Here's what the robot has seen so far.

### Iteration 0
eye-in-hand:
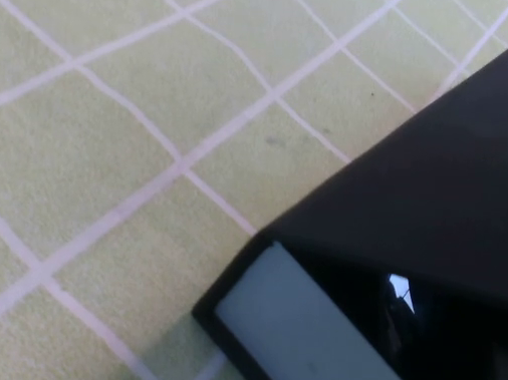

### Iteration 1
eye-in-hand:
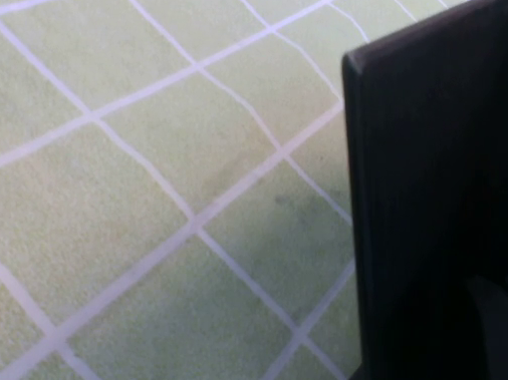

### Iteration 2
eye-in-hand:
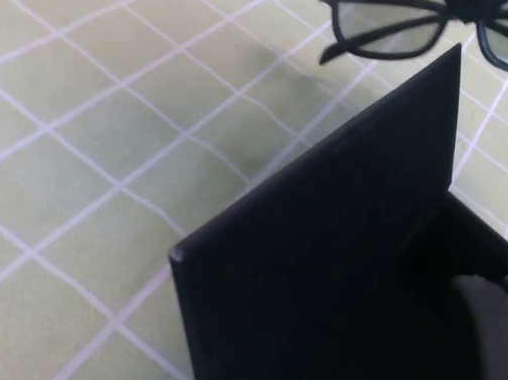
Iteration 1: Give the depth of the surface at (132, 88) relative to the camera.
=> 6.9 inches.
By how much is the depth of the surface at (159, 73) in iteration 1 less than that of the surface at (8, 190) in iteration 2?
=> 1.9 inches.
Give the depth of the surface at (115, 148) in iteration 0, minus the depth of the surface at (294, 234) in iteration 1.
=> -0.9 inches.
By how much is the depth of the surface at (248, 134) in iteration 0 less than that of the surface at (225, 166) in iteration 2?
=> 4.1 inches.
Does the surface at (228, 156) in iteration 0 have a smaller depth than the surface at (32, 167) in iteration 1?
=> No.
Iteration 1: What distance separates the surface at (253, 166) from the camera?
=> 7.2 inches.
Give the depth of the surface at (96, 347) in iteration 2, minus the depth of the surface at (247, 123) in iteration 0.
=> 1.1 inches.
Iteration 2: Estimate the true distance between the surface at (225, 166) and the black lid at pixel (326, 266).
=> 3.7 inches.
